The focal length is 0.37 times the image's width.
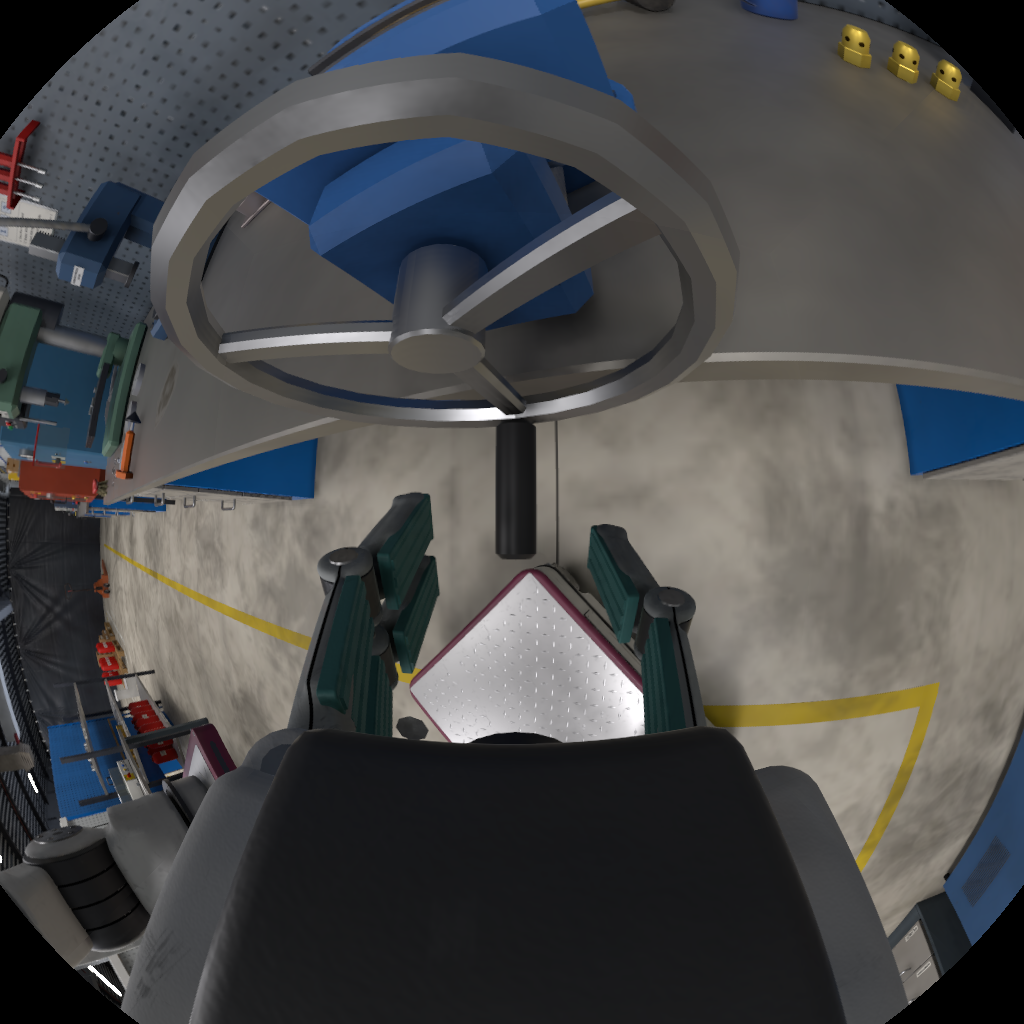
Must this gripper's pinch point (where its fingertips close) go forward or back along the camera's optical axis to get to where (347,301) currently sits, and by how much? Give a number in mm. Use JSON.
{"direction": "forward", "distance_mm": 115}

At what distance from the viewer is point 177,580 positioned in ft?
7.671

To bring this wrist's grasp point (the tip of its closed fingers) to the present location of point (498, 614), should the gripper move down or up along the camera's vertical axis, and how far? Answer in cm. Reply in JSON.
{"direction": "down", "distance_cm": 21.7}

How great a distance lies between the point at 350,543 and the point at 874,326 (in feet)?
5.007

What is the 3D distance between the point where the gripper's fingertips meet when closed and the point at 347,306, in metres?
0.246

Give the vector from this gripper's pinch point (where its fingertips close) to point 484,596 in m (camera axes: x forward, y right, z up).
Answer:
(1.013, -0.084, -0.238)

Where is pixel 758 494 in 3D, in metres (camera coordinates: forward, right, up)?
(0.845, 0.637, 0.045)

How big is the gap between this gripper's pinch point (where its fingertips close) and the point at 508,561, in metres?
0.995

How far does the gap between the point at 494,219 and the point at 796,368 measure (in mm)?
153

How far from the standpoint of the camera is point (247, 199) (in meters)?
0.351

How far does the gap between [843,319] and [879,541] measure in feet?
3.344

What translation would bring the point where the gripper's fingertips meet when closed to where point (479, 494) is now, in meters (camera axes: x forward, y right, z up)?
(1.037, -0.100, 0.073)

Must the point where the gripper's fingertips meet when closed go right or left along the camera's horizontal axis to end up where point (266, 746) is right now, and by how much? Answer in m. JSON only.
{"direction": "left", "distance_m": 0.034}

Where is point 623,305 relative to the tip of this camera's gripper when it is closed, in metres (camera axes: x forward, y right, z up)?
(0.032, 0.055, 0.121)

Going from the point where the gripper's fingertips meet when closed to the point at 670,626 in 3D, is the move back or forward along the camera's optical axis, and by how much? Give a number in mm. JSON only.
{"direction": "back", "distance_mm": 43}

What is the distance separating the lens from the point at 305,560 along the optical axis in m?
1.509

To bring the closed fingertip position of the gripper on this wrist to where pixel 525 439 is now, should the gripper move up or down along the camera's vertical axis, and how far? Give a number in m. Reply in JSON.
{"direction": "up", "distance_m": 0.050}

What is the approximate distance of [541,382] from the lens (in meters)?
0.188

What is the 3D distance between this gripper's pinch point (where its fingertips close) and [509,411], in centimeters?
7.0

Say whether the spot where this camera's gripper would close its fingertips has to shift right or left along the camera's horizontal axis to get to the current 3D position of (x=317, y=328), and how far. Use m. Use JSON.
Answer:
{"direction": "left", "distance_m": 0.054}
